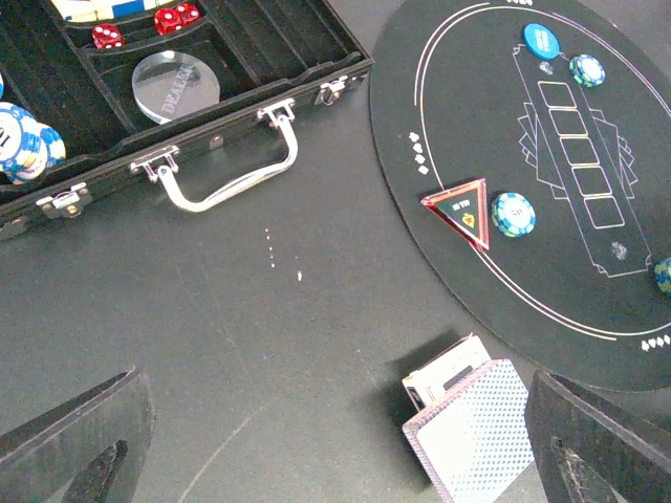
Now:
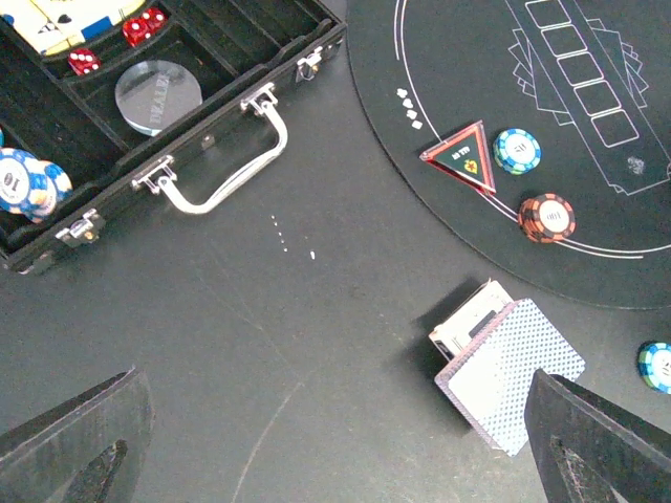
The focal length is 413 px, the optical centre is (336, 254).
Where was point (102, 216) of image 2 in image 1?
[90, 192]
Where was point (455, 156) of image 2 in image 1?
[455, 207]
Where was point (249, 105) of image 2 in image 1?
[265, 115]
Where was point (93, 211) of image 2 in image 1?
[83, 185]
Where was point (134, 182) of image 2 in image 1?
[133, 165]
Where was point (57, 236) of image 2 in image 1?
[37, 203]
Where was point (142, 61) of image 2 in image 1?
[167, 50]
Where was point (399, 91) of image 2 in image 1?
[412, 135]
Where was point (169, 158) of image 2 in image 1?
[174, 149]
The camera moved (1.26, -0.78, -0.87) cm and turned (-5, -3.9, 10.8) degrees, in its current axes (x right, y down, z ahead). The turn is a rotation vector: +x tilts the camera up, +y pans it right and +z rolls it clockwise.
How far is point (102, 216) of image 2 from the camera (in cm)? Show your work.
Same point in image 1: (90, 192)
Lens distortion: small
Corrected for the turn = (90, 192) rotated by (5, 3.9, -10.8) degrees = (114, 202)
Parallax in y = 202 - 216 = -14 px
Pixels from centre = 202 - 254 = -52 px
Depth = (focal length * move down - pixels from centre * move ahead) / parallax = (413 * (-0.78) - (-52) * (-0.87)) / (-14) = (-322.14 - 45.24) / (-14) = -367.38 / (-14) = 26.2 cm
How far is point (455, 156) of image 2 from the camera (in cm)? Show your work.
Same point in image 1: (455, 207)
Lens distortion: small
Corrected for the turn = (455, 207) rotated by (5, 3.9, -10.8) degrees = (473, 144)
Parallax in x = 473 - 455 = 18 px
Pixels from centre = 473 - 336 = 137 px
Depth = (focal length * move right - pixels from centre * move ahead) / parallax = (413 * 1.26 - 137 * (-0.87)) / 18 = (520.38 - (-119.19)) / 18 = 639.57 / 18 = 35.5 cm
